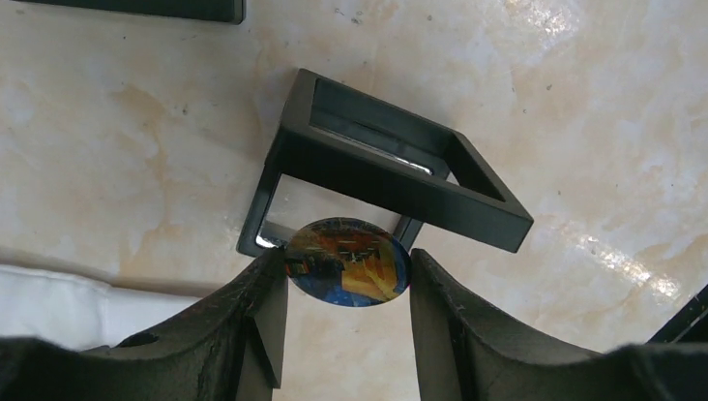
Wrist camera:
(1) Camera distance of pixel [1, 46] in meters?
Solution: ~0.148 meters
(2) Which one is closer to the lens, pixel [432, 198] or pixel [579, 278], in this image?
Solution: pixel [432, 198]
(3) Give me the range from the camera to pixel [441, 235]. (in meters)
Solution: ~0.191 meters
